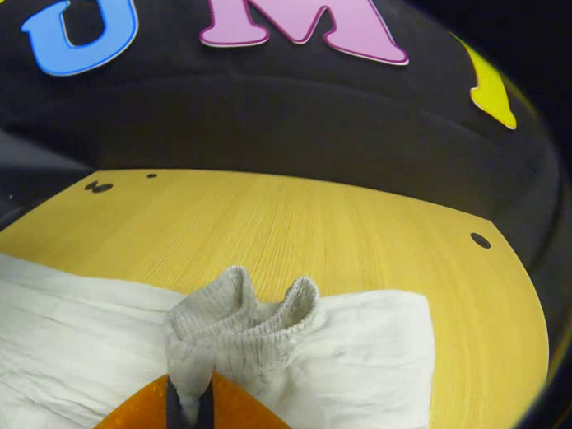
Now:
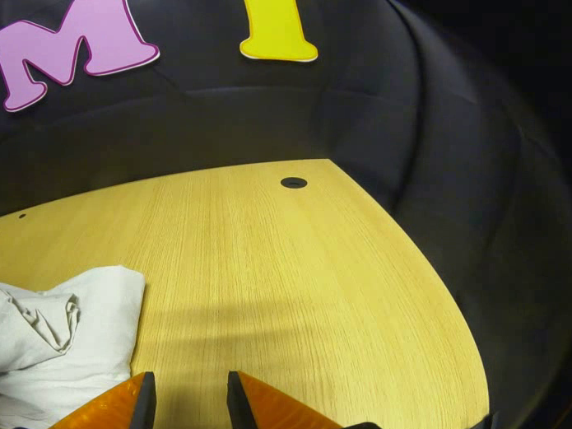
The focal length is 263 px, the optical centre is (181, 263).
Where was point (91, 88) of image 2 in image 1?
[321, 61]
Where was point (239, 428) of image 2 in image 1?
on the gripper
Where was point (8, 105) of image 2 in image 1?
[207, 37]
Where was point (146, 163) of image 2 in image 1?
[353, 157]
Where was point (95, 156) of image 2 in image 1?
[301, 128]
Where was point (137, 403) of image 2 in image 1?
on the gripper
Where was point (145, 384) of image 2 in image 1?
on the gripper
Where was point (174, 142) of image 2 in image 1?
[387, 146]
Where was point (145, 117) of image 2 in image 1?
[371, 110]
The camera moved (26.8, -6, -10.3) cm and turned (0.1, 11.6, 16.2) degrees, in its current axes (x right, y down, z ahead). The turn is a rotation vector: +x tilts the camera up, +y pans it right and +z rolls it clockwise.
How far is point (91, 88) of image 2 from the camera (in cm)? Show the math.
In image 1: (321, 61)
Lens distortion: too large to triangulate
Depth ≈ 42.2 cm
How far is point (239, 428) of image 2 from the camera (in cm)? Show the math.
In image 1: it moves with the camera, so can't triangulate
Depth ≈ 8.9 cm
